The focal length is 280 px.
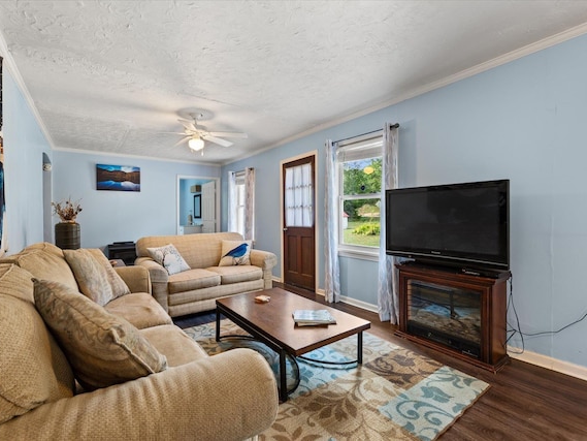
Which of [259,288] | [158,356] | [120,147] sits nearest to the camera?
[158,356]

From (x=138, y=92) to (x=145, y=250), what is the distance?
1.83 metres

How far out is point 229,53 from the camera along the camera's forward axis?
7.23 feet

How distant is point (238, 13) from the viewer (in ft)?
5.82

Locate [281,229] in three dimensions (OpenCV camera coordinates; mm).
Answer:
(-225, 162, 4925)

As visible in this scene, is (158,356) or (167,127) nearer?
(158,356)

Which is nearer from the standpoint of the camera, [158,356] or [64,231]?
[158,356]

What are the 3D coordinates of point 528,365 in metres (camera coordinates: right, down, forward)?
(1.84, 1.13, 2.30)

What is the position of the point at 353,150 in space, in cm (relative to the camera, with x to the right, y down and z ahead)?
(78, -92, 377)

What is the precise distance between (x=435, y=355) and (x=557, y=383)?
29.3 inches

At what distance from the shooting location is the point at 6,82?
2.09 meters

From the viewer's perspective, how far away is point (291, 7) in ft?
5.70

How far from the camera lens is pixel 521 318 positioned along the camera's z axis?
240cm

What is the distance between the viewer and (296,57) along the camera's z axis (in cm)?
230

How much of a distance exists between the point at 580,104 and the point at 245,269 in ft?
11.3

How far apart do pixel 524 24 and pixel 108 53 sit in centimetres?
303

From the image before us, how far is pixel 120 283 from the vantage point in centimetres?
244

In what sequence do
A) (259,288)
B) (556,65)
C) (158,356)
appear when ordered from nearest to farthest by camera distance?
1. (158,356)
2. (556,65)
3. (259,288)

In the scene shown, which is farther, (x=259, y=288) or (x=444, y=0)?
(x=259, y=288)

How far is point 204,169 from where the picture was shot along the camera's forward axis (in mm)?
6536

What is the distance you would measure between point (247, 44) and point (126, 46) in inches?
35.8

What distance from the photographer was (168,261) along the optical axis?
3.37 metres

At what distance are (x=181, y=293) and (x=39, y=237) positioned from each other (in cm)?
201
